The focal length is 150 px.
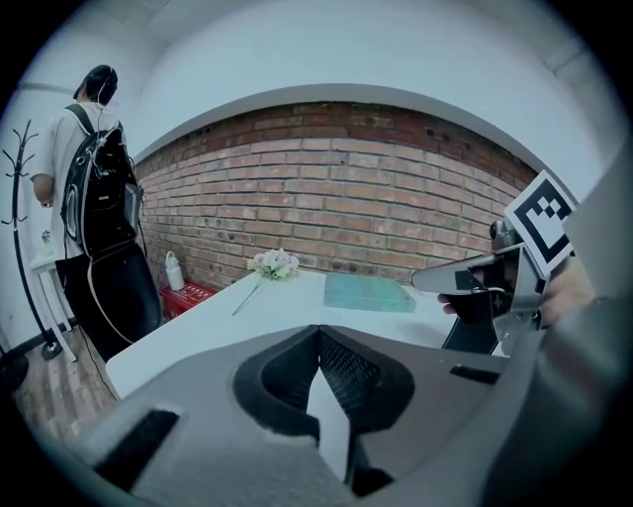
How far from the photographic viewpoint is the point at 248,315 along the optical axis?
0.296 metres

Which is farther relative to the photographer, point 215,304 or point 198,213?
point 198,213

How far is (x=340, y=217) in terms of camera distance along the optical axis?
0.546 m

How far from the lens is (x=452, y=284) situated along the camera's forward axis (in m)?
0.118

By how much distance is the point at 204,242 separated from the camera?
27.45 inches

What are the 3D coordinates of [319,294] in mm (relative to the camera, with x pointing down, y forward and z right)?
(123, 426, 10)

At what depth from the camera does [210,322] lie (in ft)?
0.813

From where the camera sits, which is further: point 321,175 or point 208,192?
point 208,192

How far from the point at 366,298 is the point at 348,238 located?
0.863 feet

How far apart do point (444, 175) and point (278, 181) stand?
666 millimetres

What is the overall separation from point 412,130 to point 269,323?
0.798m

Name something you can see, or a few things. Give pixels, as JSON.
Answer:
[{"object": "dark holder", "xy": [469, 335]}, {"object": "backpack", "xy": [95, 167]}]

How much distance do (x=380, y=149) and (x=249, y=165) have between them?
1.791ft

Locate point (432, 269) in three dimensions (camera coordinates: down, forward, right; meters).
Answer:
(0.019, 0.140, 0.128)

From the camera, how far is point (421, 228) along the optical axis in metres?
0.493

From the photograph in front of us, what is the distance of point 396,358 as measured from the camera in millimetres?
58

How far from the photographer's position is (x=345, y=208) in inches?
21.12

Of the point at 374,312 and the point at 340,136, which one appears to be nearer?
the point at 374,312
